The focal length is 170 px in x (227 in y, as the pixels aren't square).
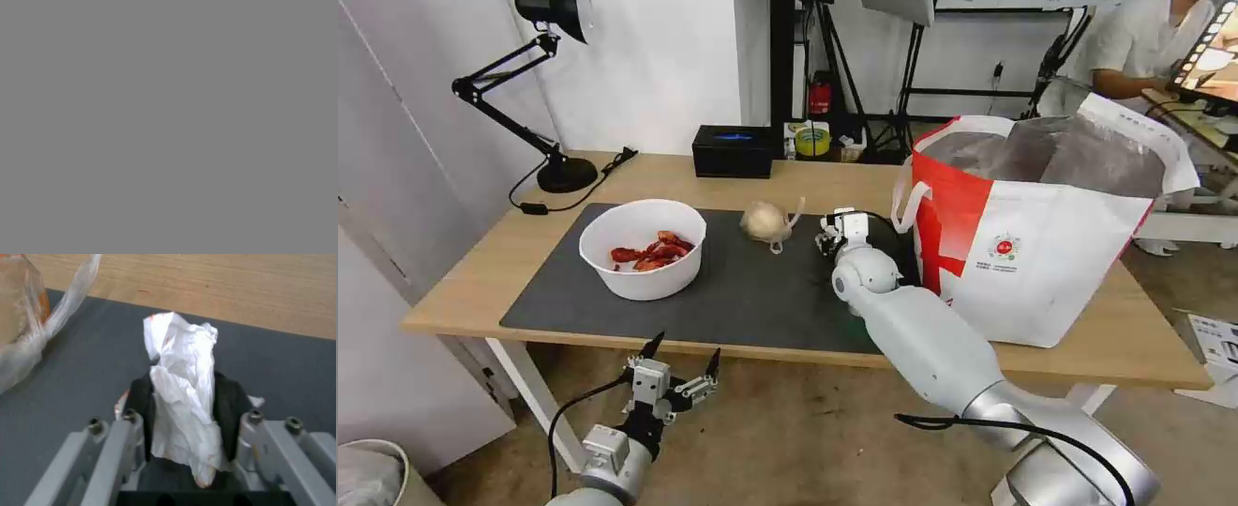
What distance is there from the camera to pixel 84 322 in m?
0.151

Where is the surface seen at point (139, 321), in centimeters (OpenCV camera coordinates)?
(-2.7, -4.2, 16.0)

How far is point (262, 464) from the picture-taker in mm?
73

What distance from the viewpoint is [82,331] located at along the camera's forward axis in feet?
0.474

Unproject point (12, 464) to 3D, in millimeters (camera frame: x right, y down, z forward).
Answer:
(-83, 34, 90)

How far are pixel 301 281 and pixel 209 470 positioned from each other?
0.913 ft

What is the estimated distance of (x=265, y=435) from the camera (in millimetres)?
70

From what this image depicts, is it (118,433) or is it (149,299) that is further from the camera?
(149,299)

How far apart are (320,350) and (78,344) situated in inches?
8.84

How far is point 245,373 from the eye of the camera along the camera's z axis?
0.140m

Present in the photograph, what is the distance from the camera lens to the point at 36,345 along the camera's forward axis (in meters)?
0.121

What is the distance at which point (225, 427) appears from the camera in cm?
8.9

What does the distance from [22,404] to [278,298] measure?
0.274m

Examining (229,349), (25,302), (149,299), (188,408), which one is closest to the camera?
(188,408)

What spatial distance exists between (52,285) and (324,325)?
314 mm

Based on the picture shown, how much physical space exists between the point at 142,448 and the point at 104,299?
134 mm

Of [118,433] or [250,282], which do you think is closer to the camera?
[118,433]

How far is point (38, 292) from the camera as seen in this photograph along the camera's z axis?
132mm

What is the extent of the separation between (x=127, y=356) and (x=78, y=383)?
0.038 m

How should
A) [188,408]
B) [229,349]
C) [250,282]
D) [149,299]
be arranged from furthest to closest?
1. [250,282]
2. [149,299]
3. [229,349]
4. [188,408]

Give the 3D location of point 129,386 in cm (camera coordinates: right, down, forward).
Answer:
(-2.8, 0.3, 12.2)

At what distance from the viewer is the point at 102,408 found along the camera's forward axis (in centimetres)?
11.1

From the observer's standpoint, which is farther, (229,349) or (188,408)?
(229,349)
